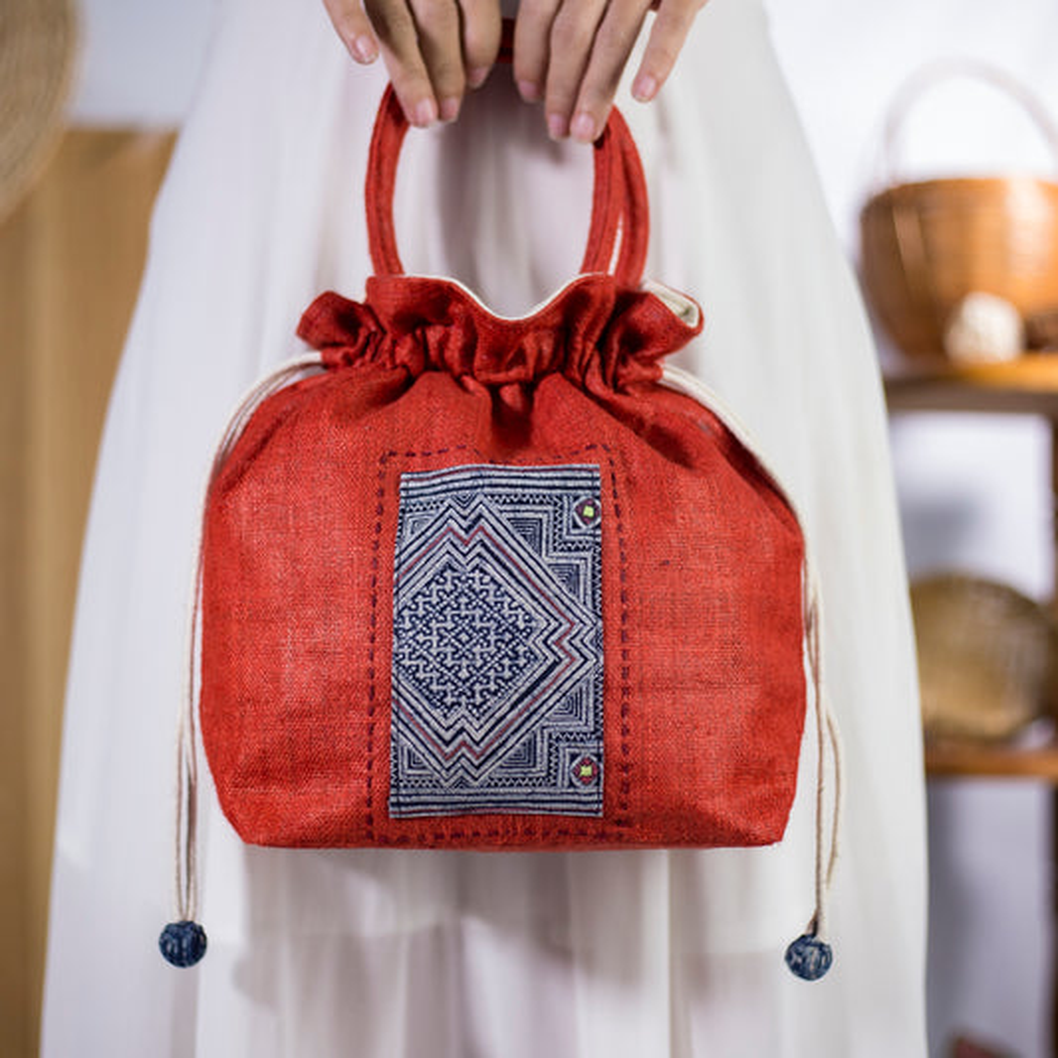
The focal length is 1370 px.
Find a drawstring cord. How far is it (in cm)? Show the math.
Location: (828, 737)
Edges: (697, 380), (828, 969)
Size in the image = √((828 − 697)² + (969 − 380)²) = 603 px
Physical size ≈ 26.0 cm
Distance = focal length × physical size / size in the image = 1370 × 26.0 / 603 = 59.1 cm
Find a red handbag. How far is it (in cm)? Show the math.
Location: (497, 578)
Edges: (390, 90), (509, 846)
Size in the image = √((509 − 390)² + (846 − 90)²) = 765 px
Physical size ≈ 31.5 cm
Distance = focal length × physical size / size in the image = 1370 × 31.5 / 765 = 56.4 cm
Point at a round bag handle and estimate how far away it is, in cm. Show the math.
Location: (606, 197)
Edges: (368, 173), (648, 207)
Size in the image = √((648 − 368)² + (207 − 173)²) = 282 px
Physical size ≈ 12.8 cm
Distance = focal length × physical size / size in the image = 1370 × 12.8 / 282 = 62.2 cm
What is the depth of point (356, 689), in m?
0.55
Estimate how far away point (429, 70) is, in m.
0.61
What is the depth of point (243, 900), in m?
0.61
